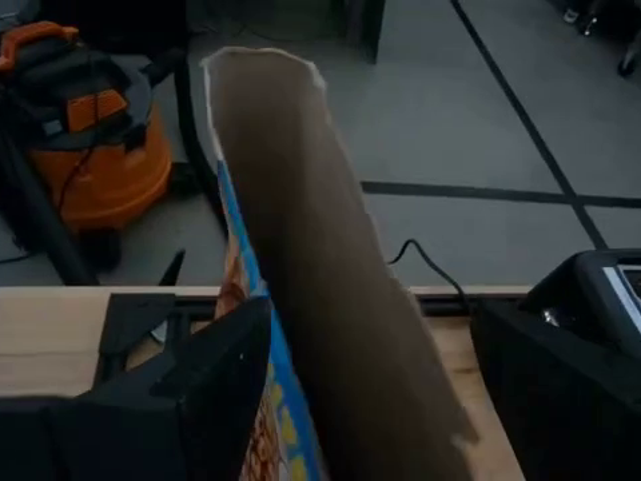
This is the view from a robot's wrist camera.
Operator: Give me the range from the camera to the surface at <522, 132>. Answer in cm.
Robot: 238.2 cm or so.
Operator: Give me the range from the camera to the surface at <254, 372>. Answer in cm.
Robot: 9.3 cm or so.
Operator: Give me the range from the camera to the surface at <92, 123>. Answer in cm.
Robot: 114.3 cm or so.
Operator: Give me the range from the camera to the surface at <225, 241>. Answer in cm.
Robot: 157.3 cm or so.
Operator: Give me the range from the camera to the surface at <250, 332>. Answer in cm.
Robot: 8.8 cm or so.
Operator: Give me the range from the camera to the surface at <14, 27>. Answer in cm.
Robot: 109.0 cm or so.
